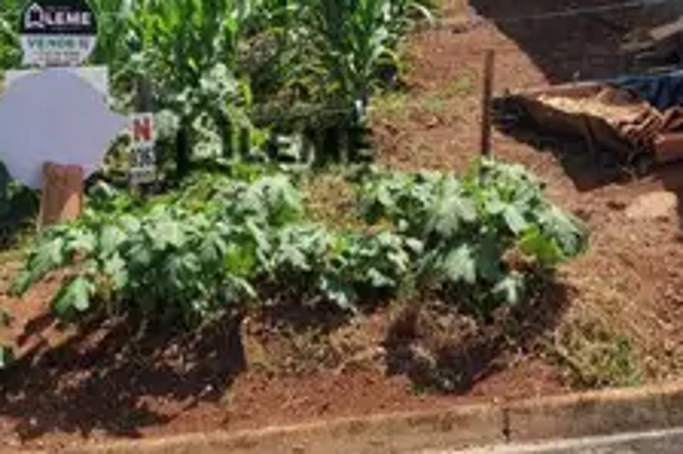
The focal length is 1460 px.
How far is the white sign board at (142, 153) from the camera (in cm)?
703.9
